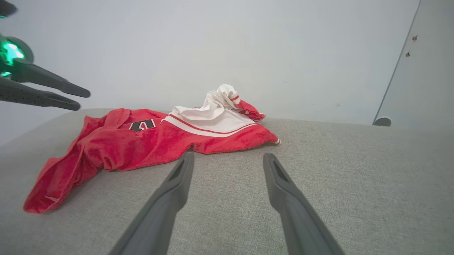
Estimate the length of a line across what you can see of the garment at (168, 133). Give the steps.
Actual size: about 32.3 cm
Endpoints: (41, 171), (255, 108)
Size in pixels = sqrt((255 - 41)^2 + (171 - 108)^2) = 223 px
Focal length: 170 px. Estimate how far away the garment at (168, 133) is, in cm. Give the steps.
Distance from the camera = focal length * actual size / size in pixels = 170 * 32.3 / 223 = 24.6 cm
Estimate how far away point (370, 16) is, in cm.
38.4
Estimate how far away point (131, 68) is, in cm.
61.8
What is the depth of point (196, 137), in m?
0.275
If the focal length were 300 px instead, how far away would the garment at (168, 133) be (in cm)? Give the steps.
Distance from the camera = focal length * actual size / size in pixels = 300 * 32.3 / 223 = 43.5 cm
